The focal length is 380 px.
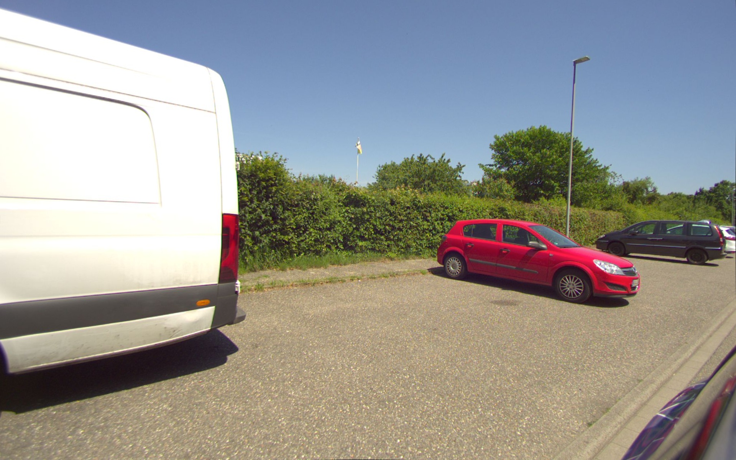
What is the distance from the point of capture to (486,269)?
8.47 metres

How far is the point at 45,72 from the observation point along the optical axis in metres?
2.52

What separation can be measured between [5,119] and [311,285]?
5.39m

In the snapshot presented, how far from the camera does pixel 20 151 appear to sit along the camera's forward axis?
94.5 inches

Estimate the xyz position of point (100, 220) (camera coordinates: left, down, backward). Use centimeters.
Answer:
(185, -3, -267)

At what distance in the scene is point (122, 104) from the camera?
281 cm

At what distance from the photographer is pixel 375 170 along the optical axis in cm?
4734

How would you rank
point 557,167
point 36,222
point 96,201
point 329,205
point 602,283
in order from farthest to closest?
point 557,167 > point 329,205 > point 602,283 > point 96,201 > point 36,222

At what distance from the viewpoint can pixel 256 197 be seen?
8.17 metres

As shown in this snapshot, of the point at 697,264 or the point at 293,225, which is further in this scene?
the point at 697,264

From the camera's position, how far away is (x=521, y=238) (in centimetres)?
806

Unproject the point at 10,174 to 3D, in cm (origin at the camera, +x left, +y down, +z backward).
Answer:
(219, -30, -237)

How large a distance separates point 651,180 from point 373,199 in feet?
131

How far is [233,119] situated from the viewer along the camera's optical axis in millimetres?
3387

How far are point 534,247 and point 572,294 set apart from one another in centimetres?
108

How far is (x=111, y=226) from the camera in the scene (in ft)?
8.89

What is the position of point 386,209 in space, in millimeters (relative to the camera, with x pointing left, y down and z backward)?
(-689, -458, -10989)

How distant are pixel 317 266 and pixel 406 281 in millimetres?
2124

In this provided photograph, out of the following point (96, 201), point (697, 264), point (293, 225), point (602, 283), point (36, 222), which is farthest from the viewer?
point (697, 264)

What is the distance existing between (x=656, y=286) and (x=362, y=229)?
24.3 ft

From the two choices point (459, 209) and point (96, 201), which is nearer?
point (96, 201)

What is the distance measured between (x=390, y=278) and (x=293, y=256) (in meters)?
2.33
